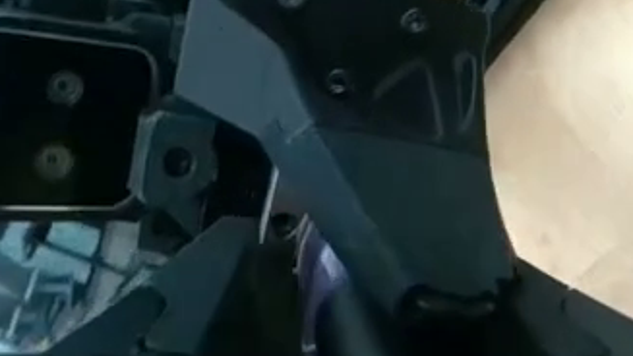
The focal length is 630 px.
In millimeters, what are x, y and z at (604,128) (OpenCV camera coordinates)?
(161, -28, 361)

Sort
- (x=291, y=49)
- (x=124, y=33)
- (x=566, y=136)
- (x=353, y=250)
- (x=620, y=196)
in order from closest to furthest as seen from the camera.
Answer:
(x=353, y=250)
(x=291, y=49)
(x=124, y=33)
(x=620, y=196)
(x=566, y=136)

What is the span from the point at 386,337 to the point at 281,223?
0.060m

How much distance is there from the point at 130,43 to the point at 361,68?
0.210 ft

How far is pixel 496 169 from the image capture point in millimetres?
432

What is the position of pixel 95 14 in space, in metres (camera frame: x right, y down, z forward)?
(-0.069, -0.051, 0.189)

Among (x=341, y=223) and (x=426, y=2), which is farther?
(x=426, y=2)

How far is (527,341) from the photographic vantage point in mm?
69

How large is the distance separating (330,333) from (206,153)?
0.073 metres

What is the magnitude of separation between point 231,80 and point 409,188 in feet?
0.134

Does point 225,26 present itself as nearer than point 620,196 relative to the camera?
Yes

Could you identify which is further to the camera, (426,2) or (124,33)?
(124,33)

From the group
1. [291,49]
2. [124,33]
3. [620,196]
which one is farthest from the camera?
[620,196]

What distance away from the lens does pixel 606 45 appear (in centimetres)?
38.4

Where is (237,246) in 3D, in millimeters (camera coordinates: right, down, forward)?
(-11, 9, 88)

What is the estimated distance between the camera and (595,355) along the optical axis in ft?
0.206

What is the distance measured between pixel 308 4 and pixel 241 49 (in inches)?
0.60

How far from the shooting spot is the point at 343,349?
0.279ft

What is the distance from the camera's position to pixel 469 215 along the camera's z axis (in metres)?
0.092

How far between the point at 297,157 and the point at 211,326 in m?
0.038

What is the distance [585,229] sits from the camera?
1.133 feet

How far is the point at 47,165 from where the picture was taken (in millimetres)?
150

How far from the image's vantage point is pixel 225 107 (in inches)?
4.56
